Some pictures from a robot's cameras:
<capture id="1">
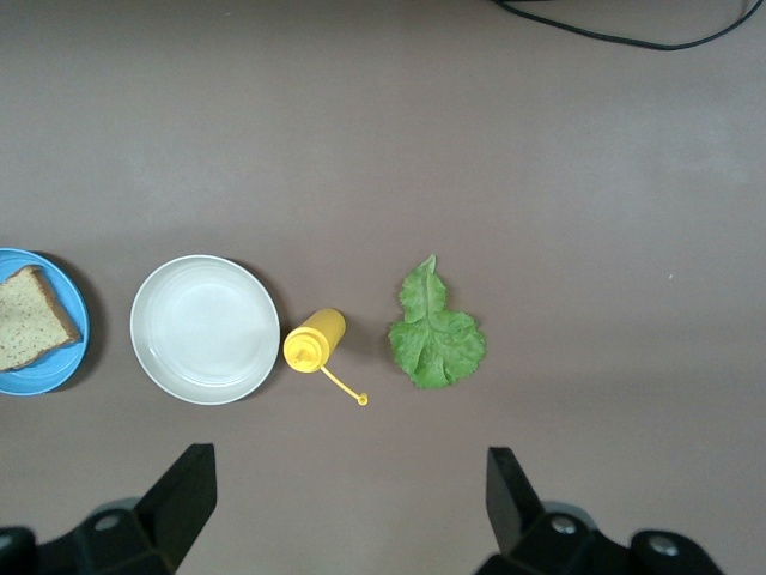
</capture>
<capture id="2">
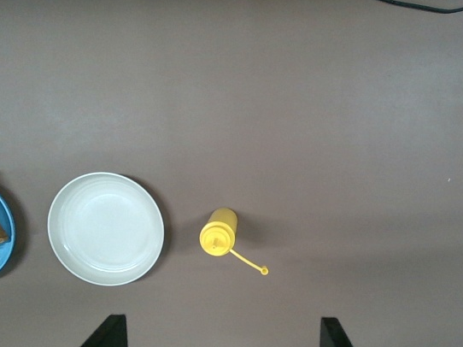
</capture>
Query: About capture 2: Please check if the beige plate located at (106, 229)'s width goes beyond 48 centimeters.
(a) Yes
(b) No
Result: (b)
